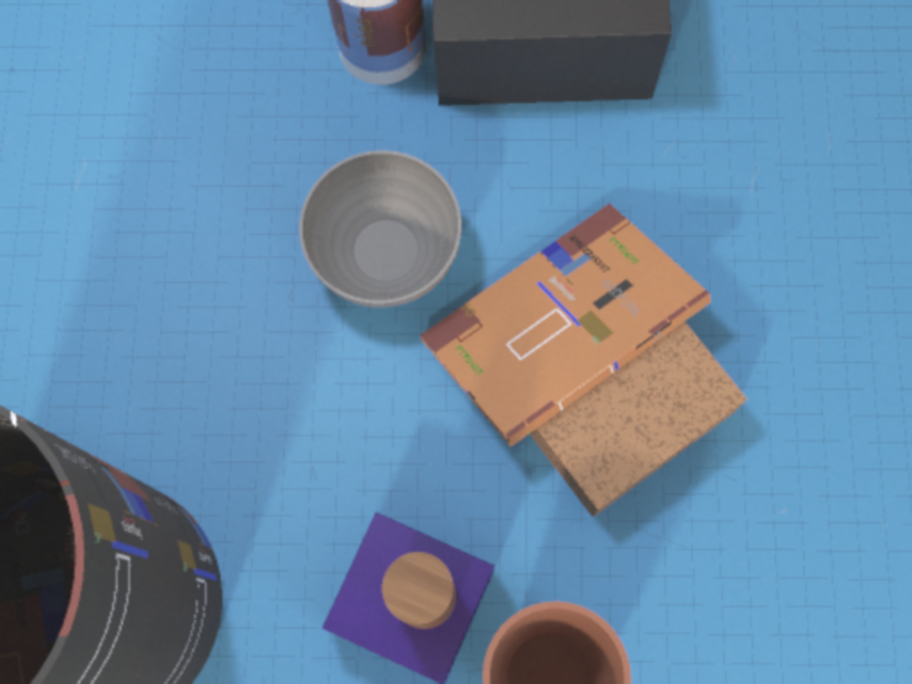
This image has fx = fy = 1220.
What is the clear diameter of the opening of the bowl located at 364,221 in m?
0.08
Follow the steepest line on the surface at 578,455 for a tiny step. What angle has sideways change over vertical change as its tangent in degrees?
90
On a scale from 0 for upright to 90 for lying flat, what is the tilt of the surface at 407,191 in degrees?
38
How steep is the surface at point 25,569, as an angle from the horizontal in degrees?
0
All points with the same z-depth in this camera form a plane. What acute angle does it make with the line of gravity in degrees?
75
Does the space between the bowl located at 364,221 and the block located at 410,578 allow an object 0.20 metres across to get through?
no
